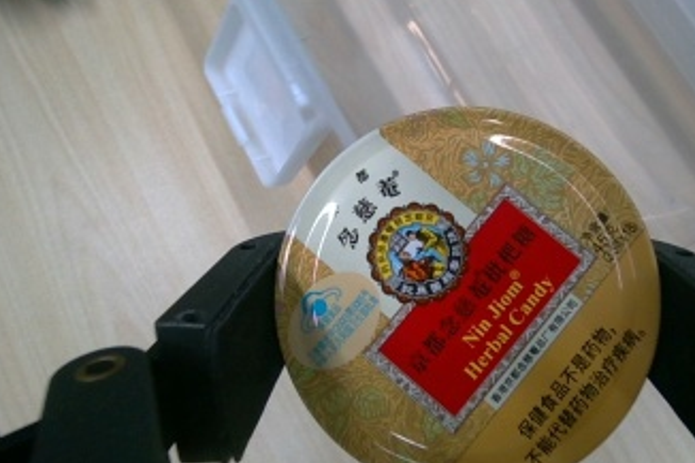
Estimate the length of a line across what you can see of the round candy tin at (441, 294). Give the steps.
Actual span ≈ 5.9 cm
Endpoints: (278, 294), (657, 294)
Apparent span = 657 − 278 = 379 px
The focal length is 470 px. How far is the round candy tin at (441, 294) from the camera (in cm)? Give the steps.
Distance from the camera = focal length × actual span ÷ apparent span = 470 × 5.9 ÷ 379 = 7.3 cm
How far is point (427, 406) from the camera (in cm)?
7.0
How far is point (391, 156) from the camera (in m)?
0.074
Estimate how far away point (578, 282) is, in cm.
7.2
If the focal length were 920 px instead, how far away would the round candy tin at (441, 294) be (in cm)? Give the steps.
Distance from the camera = focal length × actual span ÷ apparent span = 920 × 5.9 ÷ 379 = 14.3 cm
